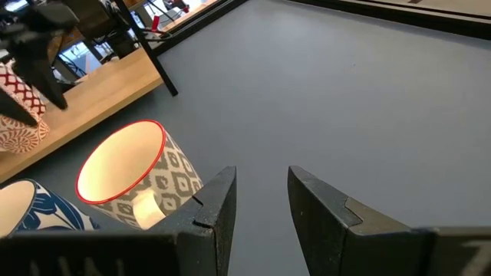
Input: Which direction, as seen by the camera, would carry the patterned mug seen at (116,181) away from the blue-flowered mug seen at (34,209) rather than toward it: right or left?
[1] right
[2] left
Output: 1
Input: To put the blue-flowered mug seen at (34,209) at the image centre by sliding the object itself, should it move left or right?
[1] left
[2] right
Output: 2
Input: If the goal is to get the patterned mug seen at (116,181) farther from the photo's vertical midline, should I tap its right or left side?
[1] left
[2] right
Output: 2
